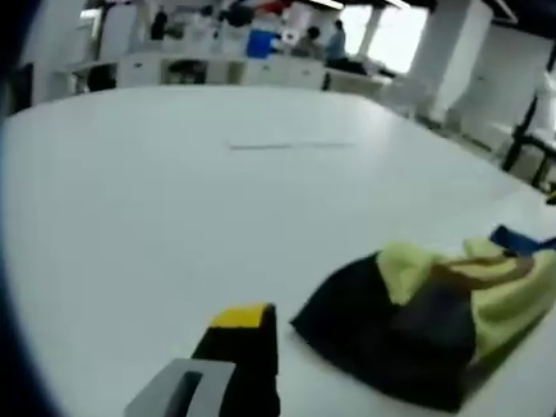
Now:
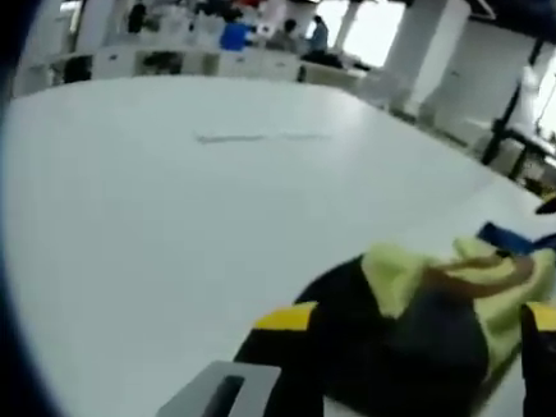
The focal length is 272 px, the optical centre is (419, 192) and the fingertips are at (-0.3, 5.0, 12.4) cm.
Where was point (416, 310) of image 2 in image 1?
[420, 298]
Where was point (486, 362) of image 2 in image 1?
[474, 346]
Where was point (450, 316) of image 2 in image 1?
[448, 305]
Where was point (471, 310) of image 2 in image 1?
[468, 300]
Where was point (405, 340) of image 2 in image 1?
[408, 323]
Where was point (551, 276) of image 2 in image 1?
[554, 275]
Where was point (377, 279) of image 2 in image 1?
[390, 272]
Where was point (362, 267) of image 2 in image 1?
[377, 262]
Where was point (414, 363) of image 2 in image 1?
[414, 342]
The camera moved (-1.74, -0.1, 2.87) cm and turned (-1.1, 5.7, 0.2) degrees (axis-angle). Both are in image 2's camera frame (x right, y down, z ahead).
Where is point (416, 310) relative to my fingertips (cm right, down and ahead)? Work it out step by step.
Match in image 1: (420, 298)
Lens distortion: small
With the camera's turn undone = (420, 298) rotated by (1.1, -5.7, -0.2) degrees = (393, 293)
Disparity in x = 393 - 416 = -23 px
Pixels from centre = 393 - 419 = -26 px
Depth = (focal length · move right - pixels from centre · move ahead) / disparity = (272 · (-1.74) - (-26) · 2.87) / (-23) = (-473.28 - (-74.62)) / (-23) = -398.66 / (-23) = 17.3 cm
Right of the camera ≈ -0.3 cm
Down from the camera ≈ 8.0 cm
Offset = (right, down, depth) - fingertips = (-0.3, 8.0, 17.3) - (-0.3, 5.0, 12.4) = (0.0, 3.0, 4.9) cm
Would closing now pinch that exact spot? no
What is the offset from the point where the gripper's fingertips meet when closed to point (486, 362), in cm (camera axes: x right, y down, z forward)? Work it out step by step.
Match in image 1: (474, 346)
Lens distortion: large, but it has little effect on this depth
With the camera's turn undone = (474, 346) rotated by (1.1, -5.7, -0.2) degrees = (446, 337)
Disparity in x = 446 - 486 = -40 px
Pixels from centre = 446 - 419 = 27 px
Depth = (focal length · move right - pixels from centre · move ahead) / disparity = (272 · (-1.74) - 27 · 2.87) / (-40) = (-473.28 - 77.49) / (-40) = -550.77 / (-40) = 13.8 cm
Right of the camera ≈ 4.0 cm
Down from the camera ≈ 10.3 cm
Offset = (right, down, depth) - fingertips = (4.0, 10.3, 13.8) - (-0.3, 5.0, 12.4) = (4.3, 5.3, 1.4) cm
Would closing now pinch that exact spot? no
